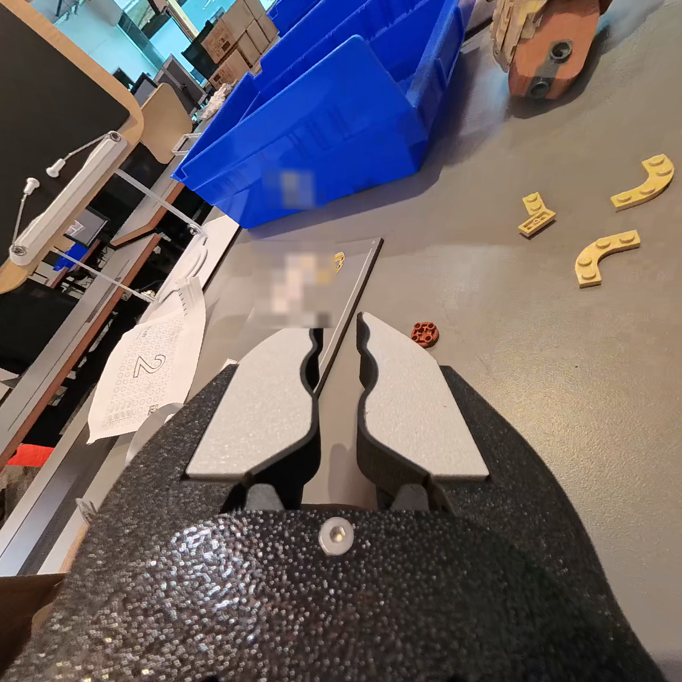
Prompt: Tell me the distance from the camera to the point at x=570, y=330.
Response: 129 mm

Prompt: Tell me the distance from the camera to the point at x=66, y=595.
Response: 45 mm

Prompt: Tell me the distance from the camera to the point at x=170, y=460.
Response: 65 mm

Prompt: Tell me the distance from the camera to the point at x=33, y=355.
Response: 1946 mm

